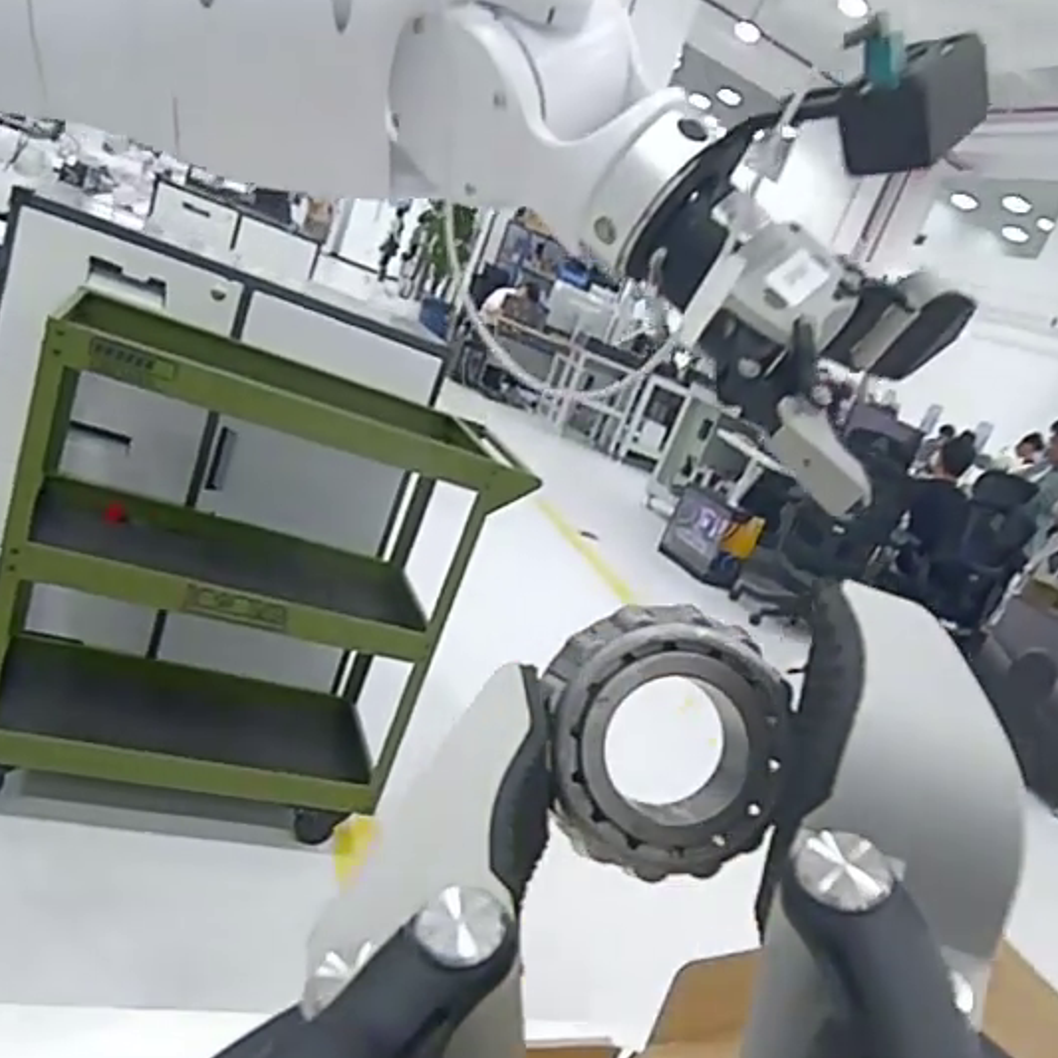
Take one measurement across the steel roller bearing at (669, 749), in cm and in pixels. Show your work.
Physical size ~ 3.4 cm
Endpoints: (664, 608), (675, 874)
Size in pixels = sqrt((675 - 664)**2 + (874 - 608)**2) = 266 px
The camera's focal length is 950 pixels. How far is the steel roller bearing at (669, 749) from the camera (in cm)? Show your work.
Depth = focal length * physical size / size in pixels = 950 * 3.4 / 266 = 12.1 cm
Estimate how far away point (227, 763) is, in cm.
153.3
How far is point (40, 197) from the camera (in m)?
1.382
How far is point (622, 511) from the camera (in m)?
4.702
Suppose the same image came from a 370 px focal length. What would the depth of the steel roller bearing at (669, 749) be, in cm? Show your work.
Depth = focal length * physical size / size in pixels = 370 * 3.4 / 266 = 4.7 cm
